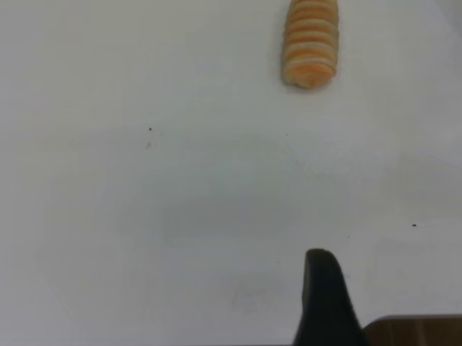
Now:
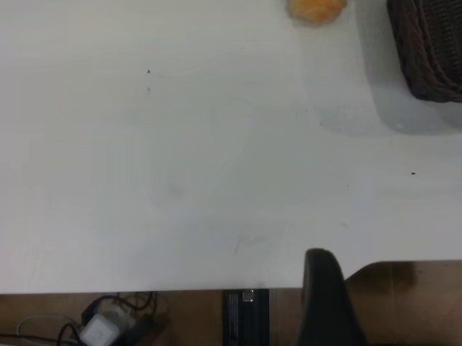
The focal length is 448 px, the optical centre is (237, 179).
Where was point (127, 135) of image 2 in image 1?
[124, 187]
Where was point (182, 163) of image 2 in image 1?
[179, 214]
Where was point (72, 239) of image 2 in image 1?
[57, 292]
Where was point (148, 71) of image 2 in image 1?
[149, 129]
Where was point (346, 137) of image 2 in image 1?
[344, 189]
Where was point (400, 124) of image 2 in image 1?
[397, 178]
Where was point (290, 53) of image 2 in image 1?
[285, 114]
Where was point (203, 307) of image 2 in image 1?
out of view
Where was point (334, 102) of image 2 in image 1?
[330, 157]
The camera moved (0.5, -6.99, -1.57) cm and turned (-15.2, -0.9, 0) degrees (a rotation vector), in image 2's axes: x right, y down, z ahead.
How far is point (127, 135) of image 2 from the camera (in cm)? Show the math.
Match in image 1: (124, 187)
Lens distortion: small
Without the rotation = (124, 187) rotated by (15.2, 0.9, 0) degrees = (128, 66)
Parallax in y = 66 − 135 = -69 px
Pixels from centre = 66 − 179 = -113 px
Depth = (focal length × move down − pixels from centre × move ahead) / parallax = (448 × (-6.99) − (-113) × (-1.57)) / (-69) = (-3131.52 − 177.41) / (-69) = -3308.93 / (-69) = 48.0 cm
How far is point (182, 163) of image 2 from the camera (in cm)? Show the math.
Match in image 1: (179, 214)
Lens distortion: small
Without the rotation = (179, 214) rotated by (15.2, 0.9, 0) degrees = (185, 94)
Parallax in y = 94 − 163 = -69 px
Pixels from centre = 94 − 179 = -85 px
Depth = (focal length × move down − pixels from centre × move ahead) / parallax = (448 × (-6.99) − (-85) × (-1.57)) / (-69) = (-3131.52 − 133.45) / (-69) = -3264.97 / (-69) = 47.3 cm
